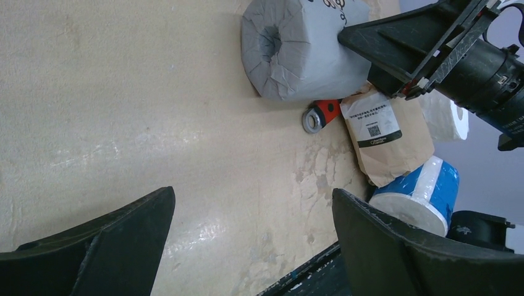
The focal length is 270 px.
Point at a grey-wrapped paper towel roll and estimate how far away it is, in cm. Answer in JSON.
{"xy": [301, 67], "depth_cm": 24.0}
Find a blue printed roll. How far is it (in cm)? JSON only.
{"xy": [417, 198], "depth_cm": 35.6}
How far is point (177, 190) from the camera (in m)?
0.235
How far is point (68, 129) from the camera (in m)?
0.189
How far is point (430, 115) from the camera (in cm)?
47.2
